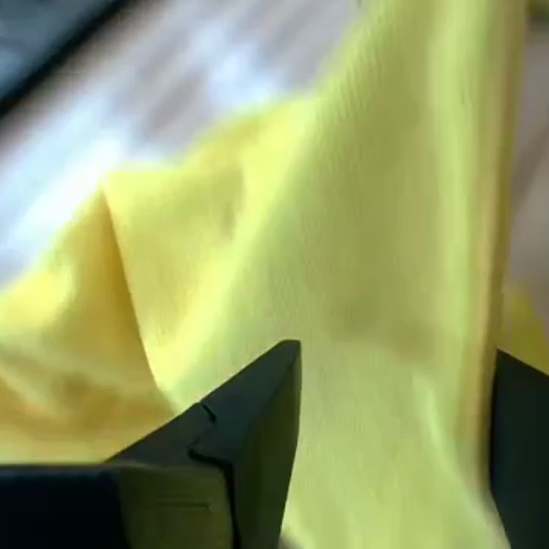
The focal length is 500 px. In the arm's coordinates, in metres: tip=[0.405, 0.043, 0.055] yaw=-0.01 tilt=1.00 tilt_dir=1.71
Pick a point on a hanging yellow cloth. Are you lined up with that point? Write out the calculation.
Hanging yellow cloth: pixel (371, 305)
Going straight down, the gripper lands at: (423, 453)
Error right in the picture ≈ -0.006 m
Error up in the picture ≈ 0.028 m
Picture right, in the arm's axes = (cos(yaw), sin(yaw)) = (cos(-0.01), sin(-0.01)) = (1.000, -0.010)
Picture up, in the arm's axes = (-sin(yaw), cos(yaw)) = (0.010, 1.000)
Move = error right · picture right + error up · picture up = -0.006 · (1.000, -0.010) + 0.028 · (0.010, 1.000) = (-0.006, 0.028) m
Target = tip + move = (0.405, 0.043) + (-0.006, 0.028) = (0.399, 0.071) m
Length of the move = √((-0.006)² + 0.028²) = 0.029 m
Lined up (within 0.02 m)? 0.029 ≥ 0.02, so no
